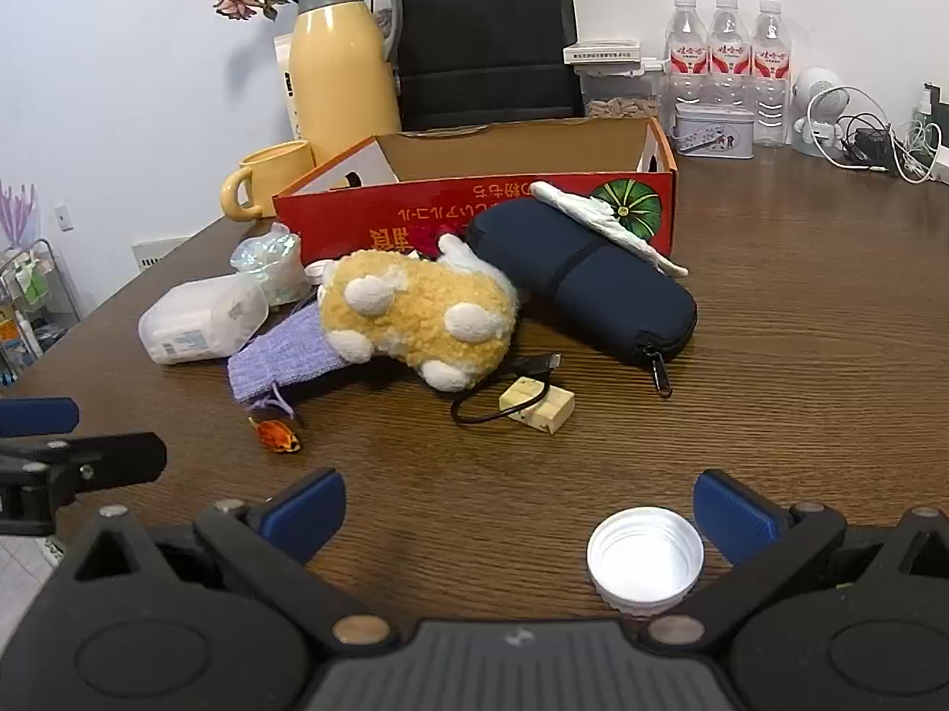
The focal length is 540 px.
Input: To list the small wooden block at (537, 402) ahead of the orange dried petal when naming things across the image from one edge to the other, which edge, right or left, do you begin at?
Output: Right.
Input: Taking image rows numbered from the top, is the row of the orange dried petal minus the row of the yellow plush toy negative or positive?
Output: Positive.
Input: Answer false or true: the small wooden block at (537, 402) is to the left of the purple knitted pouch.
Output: False.
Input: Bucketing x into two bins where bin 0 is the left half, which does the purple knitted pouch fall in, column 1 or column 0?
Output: Column 0.
